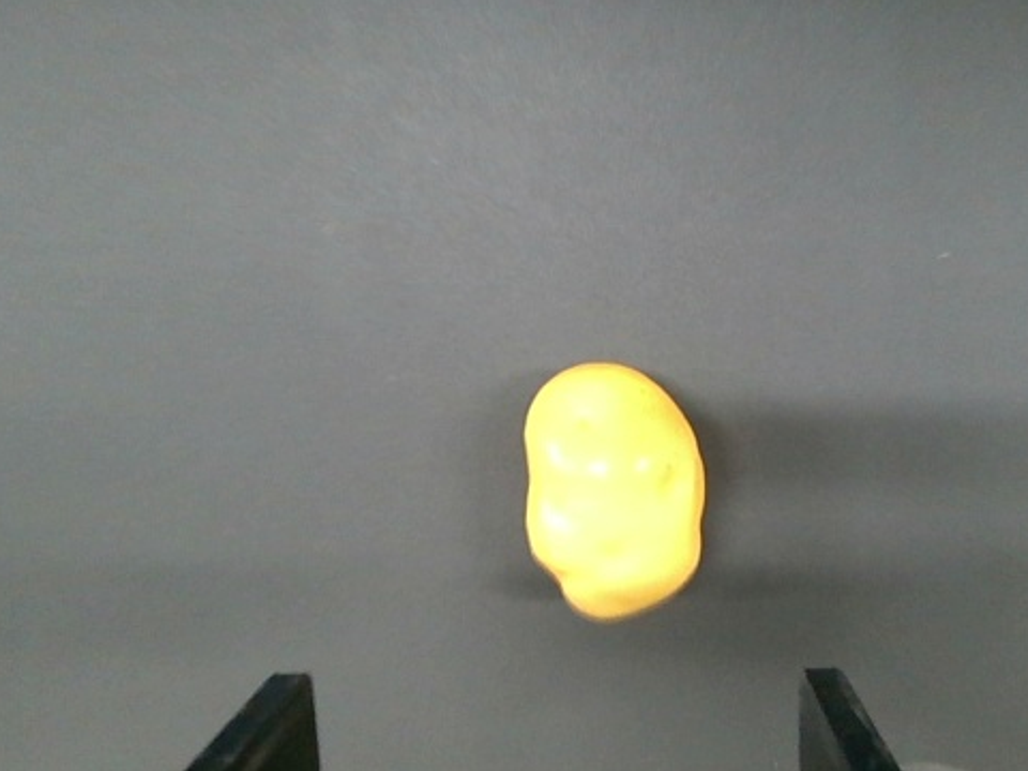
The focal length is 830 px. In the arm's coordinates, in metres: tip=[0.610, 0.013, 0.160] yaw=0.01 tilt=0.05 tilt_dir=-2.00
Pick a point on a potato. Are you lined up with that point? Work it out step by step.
Potato: at (611, 491)
Going straight down, the gripper lands at: (590, 548)
Gap right in the picture: about 0.007 m
Gap up in the picture: about 0.020 m
Picture right, in the arm's axes = (cos(yaw), sin(yaw)) = (cos(0.01), sin(0.01)) = (1.000, 0.010)
Picture up, in the arm's axes = (-sin(yaw), cos(yaw)) = (-0.010, 1.000)
Move = gap right * picture right + gap up * picture up = 0.007 * (1.000, 0.010) + 0.020 * (-0.010, 1.000) = (0.007, 0.020) m
New position = tip + move = (0.610, 0.013) + (0.007, 0.020) = (0.617, 0.033) m
Length of the move = sqrt(0.007^2 + 0.020^2) = 0.021 m
Lined up (within 0.02 m)? 0.021 >= 0.02, so no
